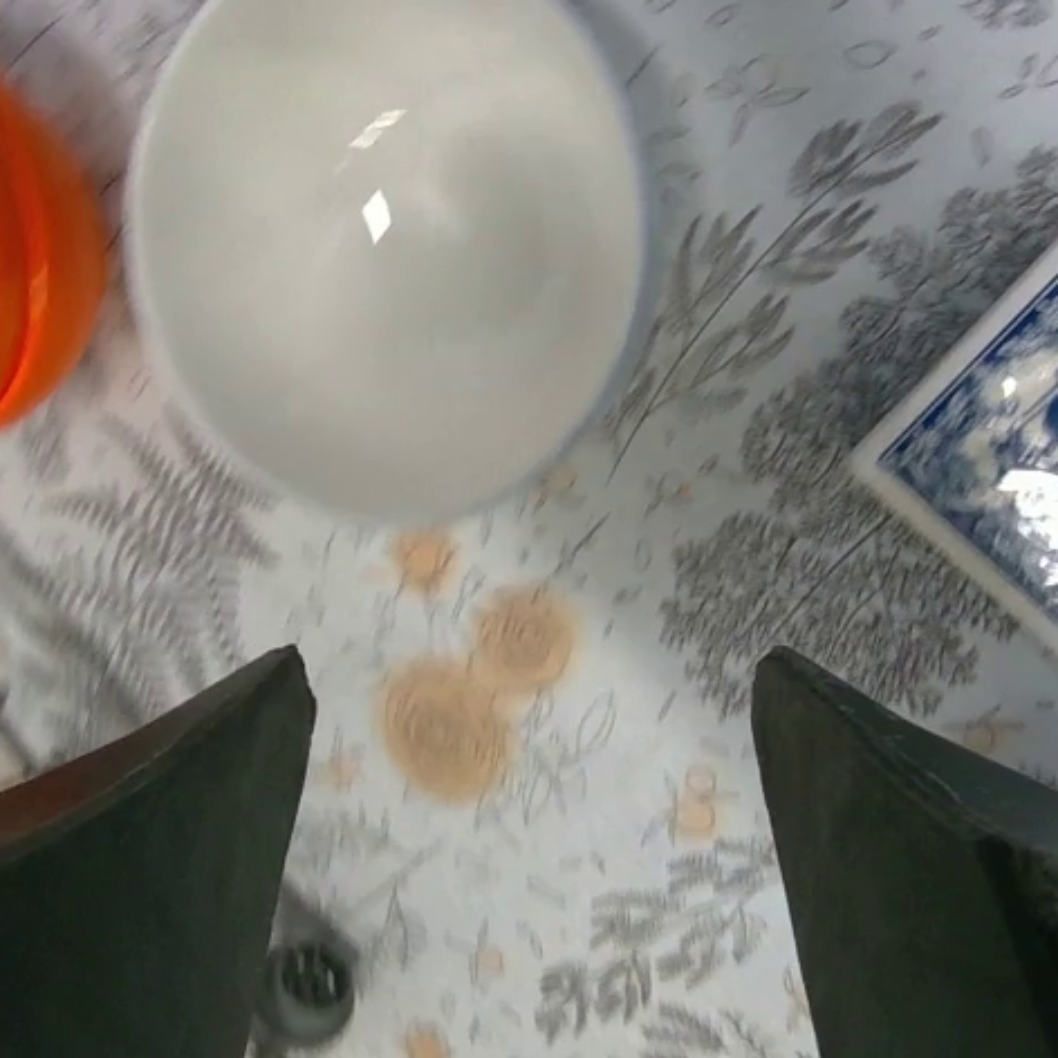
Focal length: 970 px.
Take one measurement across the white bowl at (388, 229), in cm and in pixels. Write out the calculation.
Real size ≈ 11.6 cm
Opposite edges: (131, 261), (644, 261)
Size in pixels = 644 − 131 = 513 px
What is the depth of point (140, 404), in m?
0.31
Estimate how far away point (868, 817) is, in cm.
9.7
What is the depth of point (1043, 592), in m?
0.20
